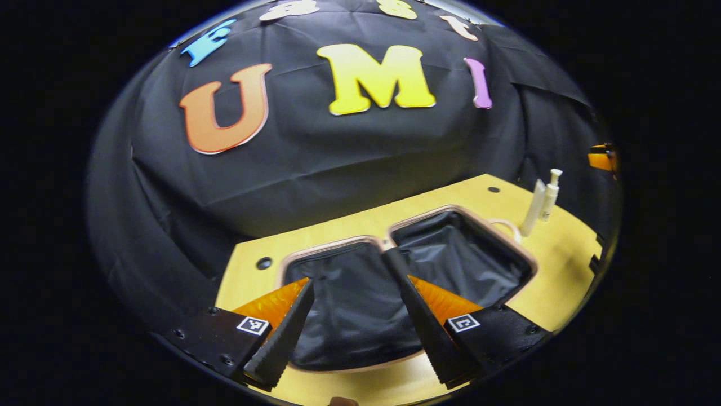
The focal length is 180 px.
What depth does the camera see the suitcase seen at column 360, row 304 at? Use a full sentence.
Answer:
The camera is separated from the suitcase seen at column 360, row 304 by 23.7 cm.
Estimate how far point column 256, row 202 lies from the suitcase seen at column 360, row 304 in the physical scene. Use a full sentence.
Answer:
The suitcase seen at column 360, row 304 and point column 256, row 202 sit about 41.9 cm from each other.
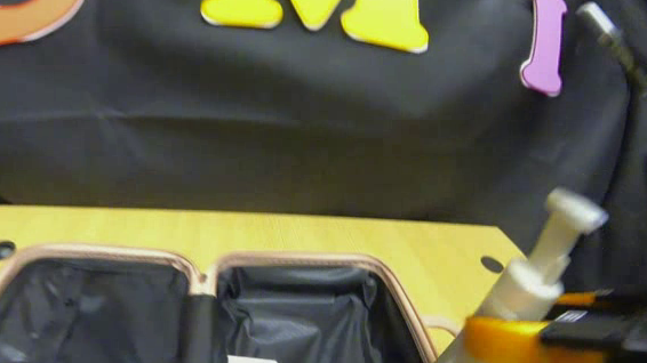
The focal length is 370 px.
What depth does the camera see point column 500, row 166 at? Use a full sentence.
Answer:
The camera is separated from point column 500, row 166 by 69.4 cm.
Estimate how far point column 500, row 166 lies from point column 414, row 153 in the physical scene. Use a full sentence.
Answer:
Point column 414, row 153 and point column 500, row 166 sit about 22.4 cm from each other.
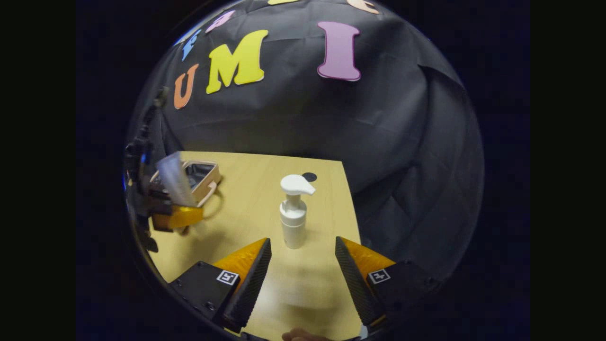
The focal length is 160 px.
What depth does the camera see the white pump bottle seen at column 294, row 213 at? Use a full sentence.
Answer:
The camera is separated from the white pump bottle seen at column 294, row 213 by 24.8 cm.
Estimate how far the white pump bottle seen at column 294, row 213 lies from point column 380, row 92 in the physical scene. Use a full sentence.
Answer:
Point column 380, row 92 and the white pump bottle seen at column 294, row 213 sit about 65.4 cm from each other.
